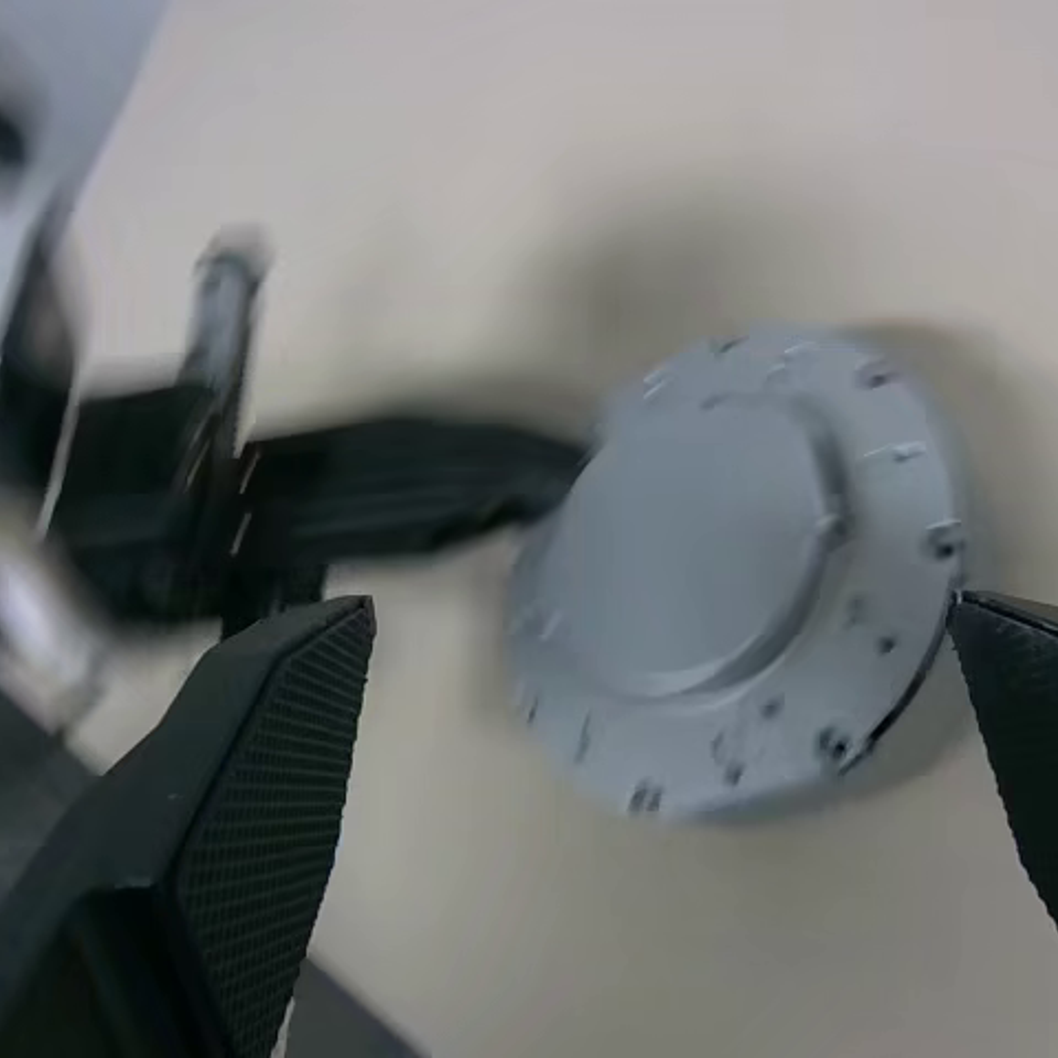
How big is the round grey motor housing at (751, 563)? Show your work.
Actual span ≈ 9.6 cm
Edge pixels: (612, 805), (874, 350)
Span in the image = √((874 − 612)² + (805 − 350)²) = 525 px
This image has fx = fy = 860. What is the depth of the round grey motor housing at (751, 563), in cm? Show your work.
Distance = focal length × actual span ÷ span in the image = 860 × 9.6 ÷ 525 = 15.7 cm
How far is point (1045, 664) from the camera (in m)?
0.083
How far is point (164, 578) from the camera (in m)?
0.165
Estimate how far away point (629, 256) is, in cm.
24.9
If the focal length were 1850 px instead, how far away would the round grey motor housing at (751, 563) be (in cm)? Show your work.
Distance = focal length × actual span ÷ span in the image = 1850 × 9.6 ÷ 525 = 33.8 cm
